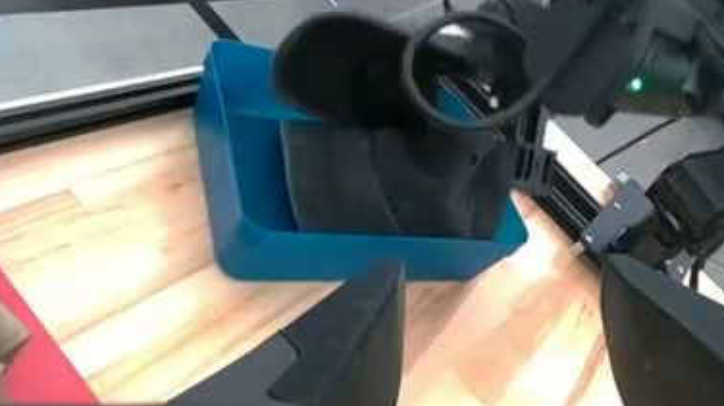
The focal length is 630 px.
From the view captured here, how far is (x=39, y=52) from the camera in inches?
66.18

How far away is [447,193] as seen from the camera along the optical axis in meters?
0.462

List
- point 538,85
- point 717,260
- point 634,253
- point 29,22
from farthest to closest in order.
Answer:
point 717,260 > point 29,22 > point 634,253 > point 538,85

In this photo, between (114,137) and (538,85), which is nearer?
(538,85)

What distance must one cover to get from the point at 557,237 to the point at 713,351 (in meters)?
0.635

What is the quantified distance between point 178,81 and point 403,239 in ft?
0.745

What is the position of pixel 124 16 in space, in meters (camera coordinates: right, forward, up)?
(-0.695, 1.933, 0.556)

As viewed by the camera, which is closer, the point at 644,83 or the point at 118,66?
the point at 644,83

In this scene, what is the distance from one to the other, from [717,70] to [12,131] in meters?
0.426

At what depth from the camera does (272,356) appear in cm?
7.2

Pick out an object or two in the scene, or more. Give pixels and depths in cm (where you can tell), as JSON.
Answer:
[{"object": "hat", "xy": [378, 135], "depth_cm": 48.4}, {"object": "blue bin", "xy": [243, 204]}]

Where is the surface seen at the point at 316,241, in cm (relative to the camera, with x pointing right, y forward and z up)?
(-2.9, 43.7, -2.6)

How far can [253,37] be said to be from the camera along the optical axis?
2.179 m

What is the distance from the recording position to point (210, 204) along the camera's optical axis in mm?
467

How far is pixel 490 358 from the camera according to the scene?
0.514 m

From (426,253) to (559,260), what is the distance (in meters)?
0.226

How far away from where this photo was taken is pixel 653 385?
8.1 centimetres

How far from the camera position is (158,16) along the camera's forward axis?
6.607ft
